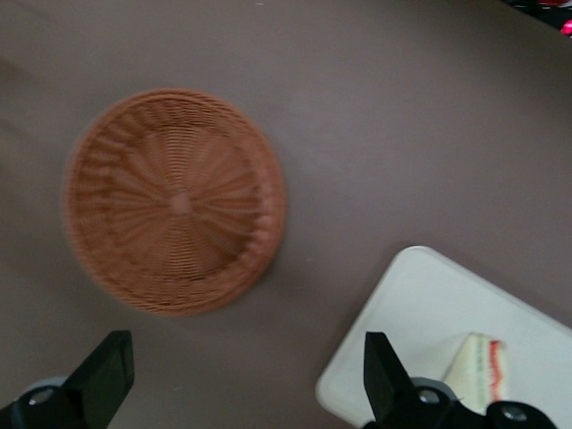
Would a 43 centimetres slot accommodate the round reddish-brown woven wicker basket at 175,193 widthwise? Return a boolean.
True

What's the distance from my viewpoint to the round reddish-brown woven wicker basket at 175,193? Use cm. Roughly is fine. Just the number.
55

